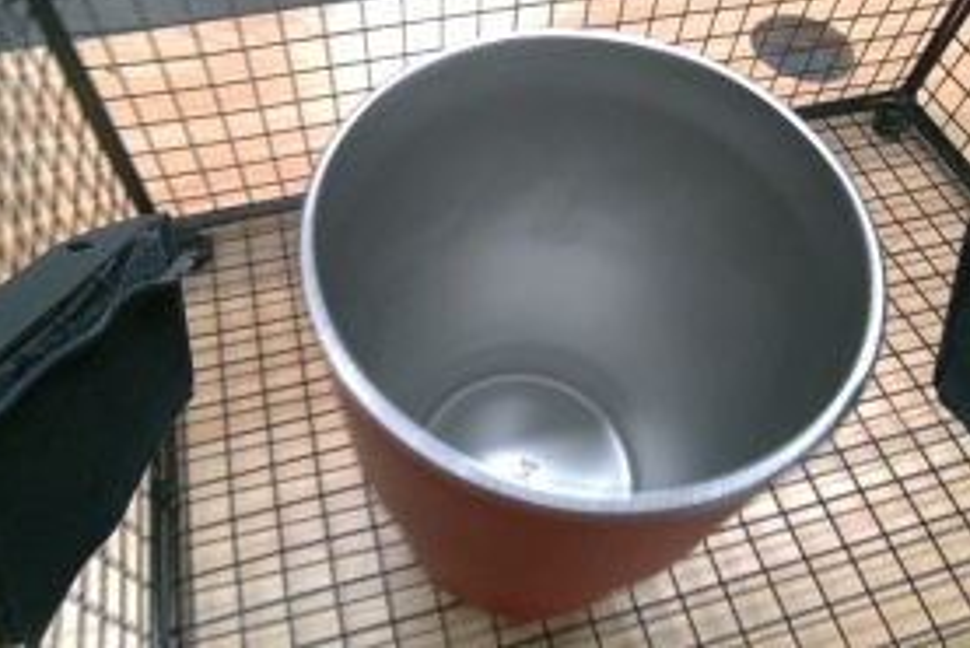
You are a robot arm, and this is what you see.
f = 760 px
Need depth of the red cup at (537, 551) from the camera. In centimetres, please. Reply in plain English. The red cup at (537, 551) appears at a camera distance of 10.4 centimetres.
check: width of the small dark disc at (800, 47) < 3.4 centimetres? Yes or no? No
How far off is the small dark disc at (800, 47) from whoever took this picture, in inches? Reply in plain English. The camera sees the small dark disc at (800, 47) at a depth of 14.5 inches.
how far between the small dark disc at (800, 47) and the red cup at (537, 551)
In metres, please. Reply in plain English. The 3D distance between the small dark disc at (800, 47) and the red cup at (537, 551) comes to 0.329 metres.
